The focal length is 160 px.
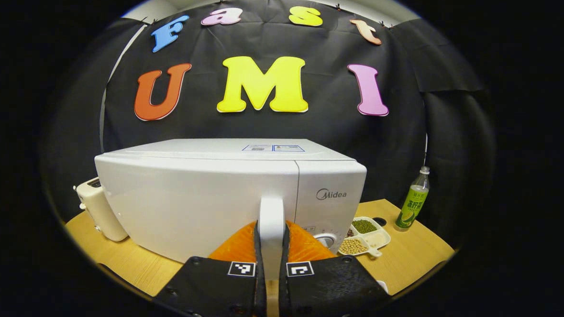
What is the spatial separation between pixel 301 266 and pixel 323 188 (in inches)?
3.25

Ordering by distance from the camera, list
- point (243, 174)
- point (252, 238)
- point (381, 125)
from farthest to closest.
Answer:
point (381, 125)
point (243, 174)
point (252, 238)

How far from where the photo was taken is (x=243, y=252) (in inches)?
3.35

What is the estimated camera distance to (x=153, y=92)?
44.4cm

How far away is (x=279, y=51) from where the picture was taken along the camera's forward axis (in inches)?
20.34

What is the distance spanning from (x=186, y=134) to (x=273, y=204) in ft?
1.824

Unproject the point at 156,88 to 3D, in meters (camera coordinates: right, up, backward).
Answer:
(-0.568, 0.365, -0.445)

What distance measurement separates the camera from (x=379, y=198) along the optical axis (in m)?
0.652

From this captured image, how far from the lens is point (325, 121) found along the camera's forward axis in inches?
22.56

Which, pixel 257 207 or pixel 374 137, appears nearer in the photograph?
pixel 257 207

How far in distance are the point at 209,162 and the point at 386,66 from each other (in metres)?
0.959

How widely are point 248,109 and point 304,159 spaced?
18.68 inches

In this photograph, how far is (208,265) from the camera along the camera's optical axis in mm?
59

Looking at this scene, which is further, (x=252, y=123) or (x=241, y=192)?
(x=252, y=123)

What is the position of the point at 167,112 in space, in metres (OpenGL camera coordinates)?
(-0.474, 0.220, -0.479)

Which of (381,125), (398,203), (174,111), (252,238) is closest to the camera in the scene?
(252,238)

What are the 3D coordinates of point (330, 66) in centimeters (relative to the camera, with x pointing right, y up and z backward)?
(22.1, 46.2, -54.3)

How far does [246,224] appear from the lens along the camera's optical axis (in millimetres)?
138

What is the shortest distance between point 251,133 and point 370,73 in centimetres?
66.5

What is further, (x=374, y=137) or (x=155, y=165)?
(x=374, y=137)

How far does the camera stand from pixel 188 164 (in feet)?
0.412

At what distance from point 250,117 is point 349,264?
1.872 feet

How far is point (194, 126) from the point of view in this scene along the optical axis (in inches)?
20.35
